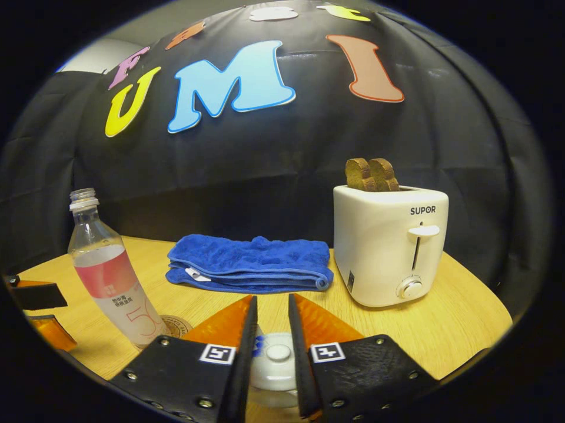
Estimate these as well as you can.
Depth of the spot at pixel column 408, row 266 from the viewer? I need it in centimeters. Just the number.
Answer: 17.2
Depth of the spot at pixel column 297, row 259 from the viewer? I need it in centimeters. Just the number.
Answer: 33.2
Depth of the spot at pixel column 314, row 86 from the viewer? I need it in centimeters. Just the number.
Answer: 34.7
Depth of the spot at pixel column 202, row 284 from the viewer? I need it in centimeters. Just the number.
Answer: 27.0
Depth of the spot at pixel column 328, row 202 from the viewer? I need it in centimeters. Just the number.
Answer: 40.4
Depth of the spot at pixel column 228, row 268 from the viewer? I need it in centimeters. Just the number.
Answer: 29.3
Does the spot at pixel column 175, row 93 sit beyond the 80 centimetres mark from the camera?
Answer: No.
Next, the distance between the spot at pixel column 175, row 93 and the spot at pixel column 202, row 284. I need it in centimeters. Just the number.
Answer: 59.1
